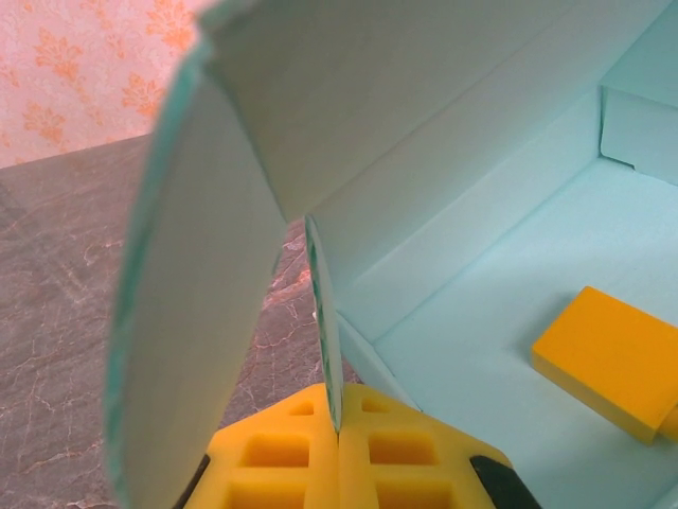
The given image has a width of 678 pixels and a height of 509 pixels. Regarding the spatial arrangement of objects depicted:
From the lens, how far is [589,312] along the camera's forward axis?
139 mm

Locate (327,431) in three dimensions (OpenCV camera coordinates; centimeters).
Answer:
(-0.1, 3.0, 7.1)

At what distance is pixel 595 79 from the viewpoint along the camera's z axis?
16.2 cm

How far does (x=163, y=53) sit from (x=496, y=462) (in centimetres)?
49.4

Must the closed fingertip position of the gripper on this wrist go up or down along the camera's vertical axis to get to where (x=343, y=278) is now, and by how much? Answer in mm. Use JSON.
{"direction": "up", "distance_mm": 27}

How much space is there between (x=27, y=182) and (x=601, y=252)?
55.4 centimetres

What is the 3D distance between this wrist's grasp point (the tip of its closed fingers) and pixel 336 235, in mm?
43

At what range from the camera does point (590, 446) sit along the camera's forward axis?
12.9 centimetres

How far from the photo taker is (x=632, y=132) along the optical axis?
0.575ft

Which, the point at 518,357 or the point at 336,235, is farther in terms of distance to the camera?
the point at 518,357

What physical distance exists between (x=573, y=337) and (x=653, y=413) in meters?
0.03

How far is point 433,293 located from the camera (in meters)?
0.18

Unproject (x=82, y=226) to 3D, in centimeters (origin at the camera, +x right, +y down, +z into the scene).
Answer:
(-21.2, -2.5, 34.9)

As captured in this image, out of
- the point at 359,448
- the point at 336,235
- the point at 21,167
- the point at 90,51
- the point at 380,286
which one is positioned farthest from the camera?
the point at 21,167

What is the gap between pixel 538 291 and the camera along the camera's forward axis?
16.8 cm

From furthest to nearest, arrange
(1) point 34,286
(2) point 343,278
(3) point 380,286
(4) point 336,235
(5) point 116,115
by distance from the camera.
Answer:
(5) point 116,115, (1) point 34,286, (3) point 380,286, (2) point 343,278, (4) point 336,235

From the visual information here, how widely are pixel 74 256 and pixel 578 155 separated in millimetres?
336

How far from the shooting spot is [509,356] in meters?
0.16

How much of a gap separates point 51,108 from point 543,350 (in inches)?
22.79

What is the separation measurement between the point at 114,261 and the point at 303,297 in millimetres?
159

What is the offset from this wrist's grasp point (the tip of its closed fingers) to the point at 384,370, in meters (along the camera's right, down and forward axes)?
(0.018, 0.010, 0.069)

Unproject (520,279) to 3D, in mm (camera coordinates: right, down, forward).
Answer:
(78, 10, 173)

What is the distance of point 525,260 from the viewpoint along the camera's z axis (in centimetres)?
17.7

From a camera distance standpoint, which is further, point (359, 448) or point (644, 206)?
point (644, 206)

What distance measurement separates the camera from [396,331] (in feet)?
0.58

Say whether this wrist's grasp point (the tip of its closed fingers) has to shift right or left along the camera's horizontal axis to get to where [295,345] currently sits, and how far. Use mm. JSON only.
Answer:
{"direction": "left", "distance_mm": 19}

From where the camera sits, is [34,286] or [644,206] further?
[34,286]
